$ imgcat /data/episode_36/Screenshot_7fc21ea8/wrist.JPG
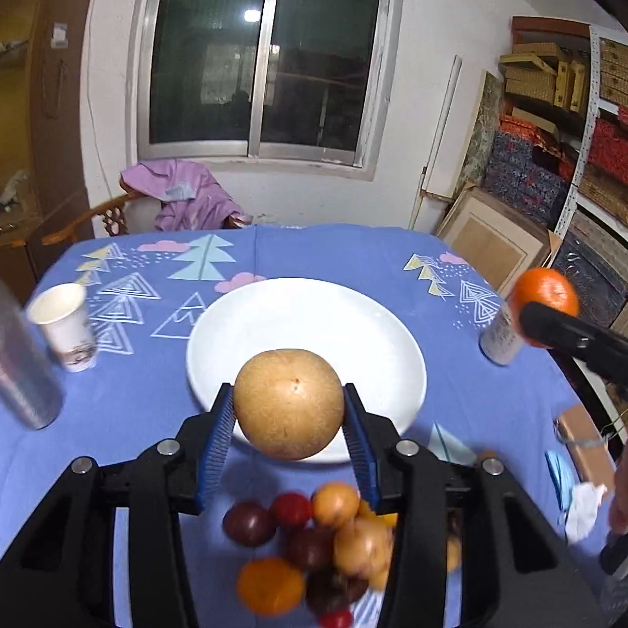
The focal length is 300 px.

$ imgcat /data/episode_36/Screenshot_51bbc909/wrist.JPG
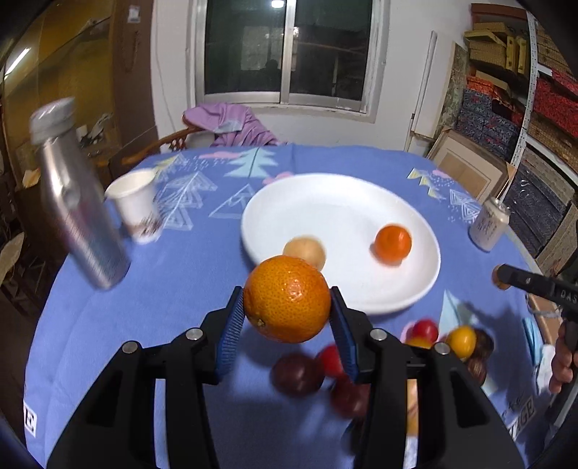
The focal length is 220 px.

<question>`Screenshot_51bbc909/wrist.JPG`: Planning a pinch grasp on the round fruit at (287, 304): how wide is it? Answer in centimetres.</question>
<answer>I'd estimate 4.4cm.</answer>
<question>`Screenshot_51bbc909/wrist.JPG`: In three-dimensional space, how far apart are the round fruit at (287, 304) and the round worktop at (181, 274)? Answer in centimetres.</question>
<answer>18.6cm</answer>
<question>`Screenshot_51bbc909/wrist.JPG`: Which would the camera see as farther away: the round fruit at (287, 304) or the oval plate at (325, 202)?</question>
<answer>The oval plate is further away.</answer>
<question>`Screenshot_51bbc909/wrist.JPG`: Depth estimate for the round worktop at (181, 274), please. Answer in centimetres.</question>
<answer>23.7cm, roughly.</answer>
